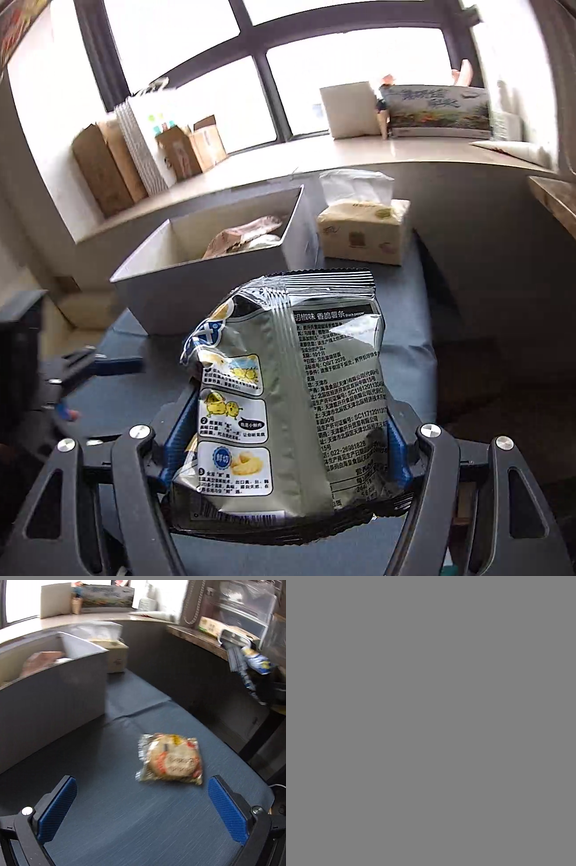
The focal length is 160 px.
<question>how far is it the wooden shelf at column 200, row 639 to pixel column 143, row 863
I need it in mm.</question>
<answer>Approximately 610 millimetres</answer>
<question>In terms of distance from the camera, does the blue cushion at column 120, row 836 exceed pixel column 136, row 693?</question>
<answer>No</answer>
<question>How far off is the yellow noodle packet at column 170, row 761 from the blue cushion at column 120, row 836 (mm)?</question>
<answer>Approximately 118 millimetres</answer>
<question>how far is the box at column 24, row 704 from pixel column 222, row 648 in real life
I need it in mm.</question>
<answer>Approximately 555 millimetres</answer>
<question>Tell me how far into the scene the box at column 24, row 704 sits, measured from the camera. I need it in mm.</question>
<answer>Approximately 154 millimetres</answer>
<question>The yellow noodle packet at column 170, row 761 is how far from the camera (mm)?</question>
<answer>Approximately 210 millimetres</answer>
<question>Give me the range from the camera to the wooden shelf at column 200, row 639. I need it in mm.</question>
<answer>Approximately 481 millimetres</answer>
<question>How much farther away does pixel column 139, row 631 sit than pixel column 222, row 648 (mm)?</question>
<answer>Approximately 68 millimetres</answer>
